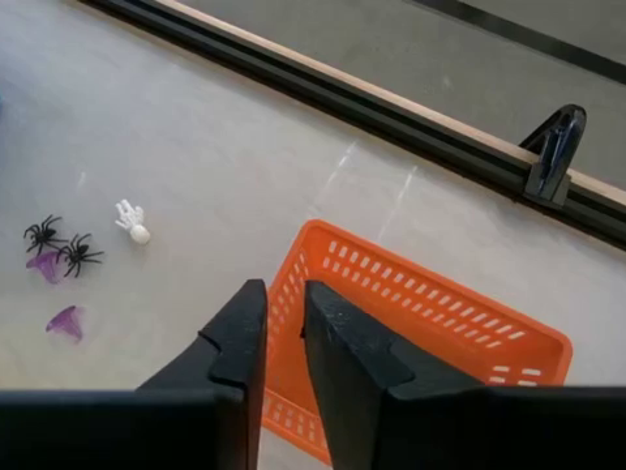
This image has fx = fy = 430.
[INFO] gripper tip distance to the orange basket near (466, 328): 19 cm
